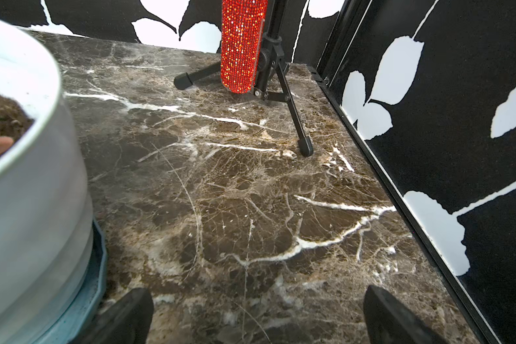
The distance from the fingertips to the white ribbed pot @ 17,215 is 8.6 centimetres.
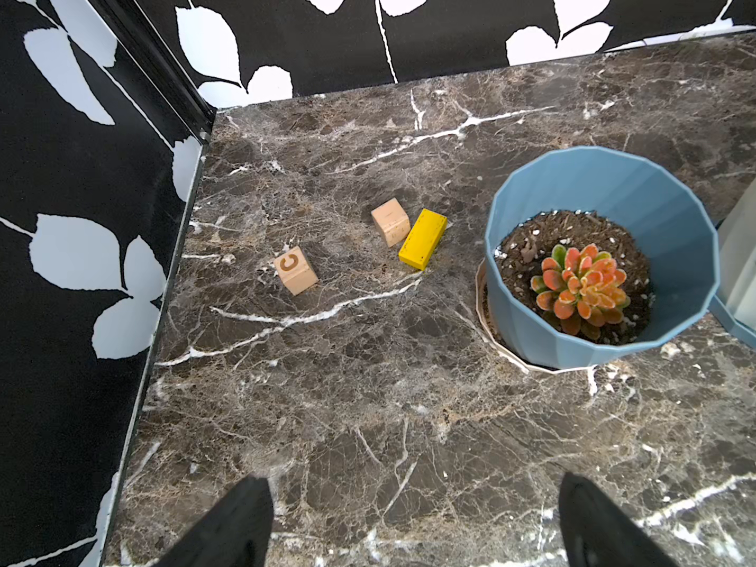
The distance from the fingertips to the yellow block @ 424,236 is 29.0 centimetres.
